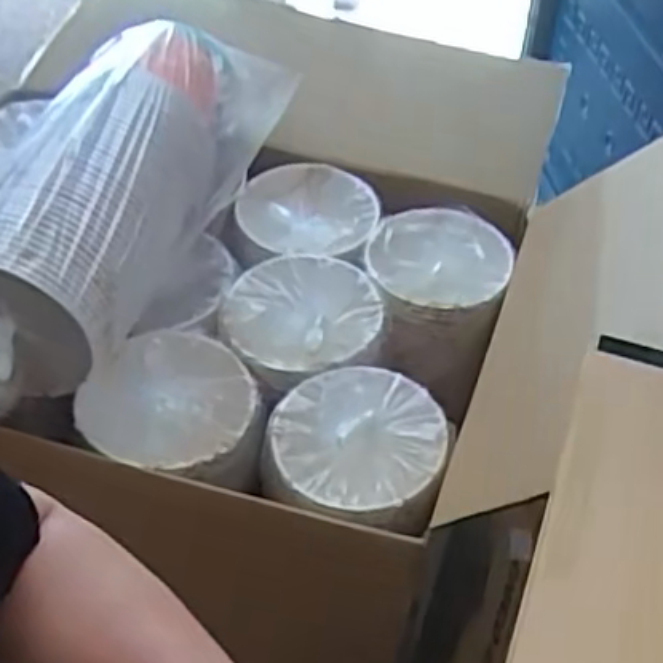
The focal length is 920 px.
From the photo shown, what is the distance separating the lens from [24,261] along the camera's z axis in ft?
2.583

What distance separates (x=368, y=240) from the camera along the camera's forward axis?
1078 mm

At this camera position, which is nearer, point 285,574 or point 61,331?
point 61,331

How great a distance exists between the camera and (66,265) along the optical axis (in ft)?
2.658

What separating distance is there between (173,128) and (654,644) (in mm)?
715

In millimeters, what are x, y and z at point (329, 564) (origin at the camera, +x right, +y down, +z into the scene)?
(-1, 235, 915)

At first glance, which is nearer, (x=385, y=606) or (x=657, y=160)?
(x=385, y=606)

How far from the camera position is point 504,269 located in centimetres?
105.4

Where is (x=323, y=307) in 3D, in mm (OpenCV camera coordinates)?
(-7, -25, 976)

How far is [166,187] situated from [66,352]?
0.243 meters

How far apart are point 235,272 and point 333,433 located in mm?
267

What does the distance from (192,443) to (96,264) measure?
183 millimetres

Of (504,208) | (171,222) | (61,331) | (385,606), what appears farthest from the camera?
(504,208)

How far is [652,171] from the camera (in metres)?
1.054

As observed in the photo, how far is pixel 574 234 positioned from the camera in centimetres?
117.8

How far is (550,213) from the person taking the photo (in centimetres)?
116.3

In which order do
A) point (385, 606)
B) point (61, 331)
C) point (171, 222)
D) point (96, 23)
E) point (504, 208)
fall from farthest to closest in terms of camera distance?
point (96, 23), point (504, 208), point (171, 222), point (385, 606), point (61, 331)

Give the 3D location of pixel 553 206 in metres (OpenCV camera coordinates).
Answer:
(0.282, -0.158, 1.149)

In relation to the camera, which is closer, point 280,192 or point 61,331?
point 61,331

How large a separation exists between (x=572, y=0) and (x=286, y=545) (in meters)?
1.226

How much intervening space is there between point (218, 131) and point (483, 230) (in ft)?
1.056

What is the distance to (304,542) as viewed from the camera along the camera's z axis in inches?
35.96

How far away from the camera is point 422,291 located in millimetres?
1051
